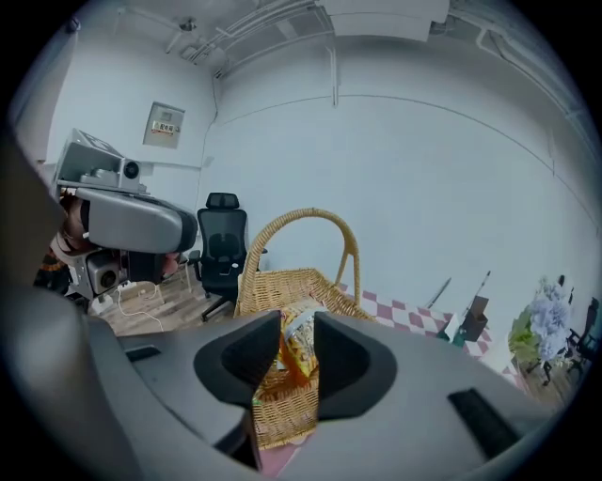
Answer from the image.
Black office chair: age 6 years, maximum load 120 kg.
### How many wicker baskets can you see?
There is one wicker basket.

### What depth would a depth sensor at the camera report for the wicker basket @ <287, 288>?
24.7 centimetres.

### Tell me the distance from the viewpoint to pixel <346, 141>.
92.5 centimetres.

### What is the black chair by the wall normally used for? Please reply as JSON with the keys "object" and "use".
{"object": "black chair", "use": "sitting on, such as at a desk"}

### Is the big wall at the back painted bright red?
No, it's a pale whitish colour.

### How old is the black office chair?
6 years

